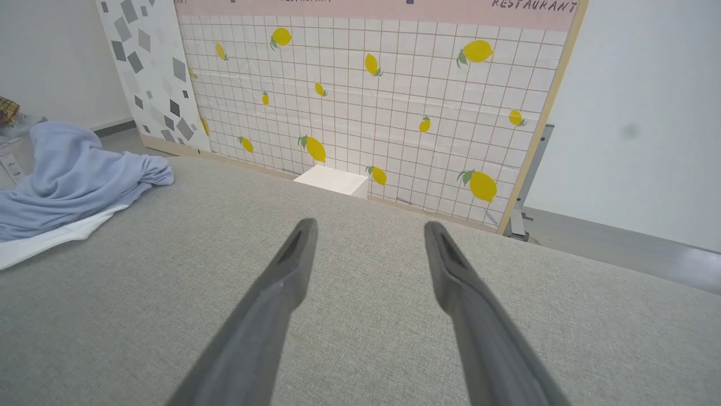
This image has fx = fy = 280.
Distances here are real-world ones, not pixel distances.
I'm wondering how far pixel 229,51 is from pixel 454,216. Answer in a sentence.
The actual distance between pixel 454,216 and pixel 229,51 is close to 98.5 centimeters.
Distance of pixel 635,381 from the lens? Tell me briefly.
The image puts pixel 635,381 at a depth of 21.2 centimeters.
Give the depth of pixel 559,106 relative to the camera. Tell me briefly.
The image puts pixel 559,106 at a depth of 81.6 centimeters.
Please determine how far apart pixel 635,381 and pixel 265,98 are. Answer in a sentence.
The vector from pixel 635,381 to pixel 265,98 has a length of 112.7 centimeters.
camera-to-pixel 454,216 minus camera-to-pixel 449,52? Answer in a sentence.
Seen from the camera, pixel 454,216 lies further off than pixel 449,52 by about 20.9 centimeters.
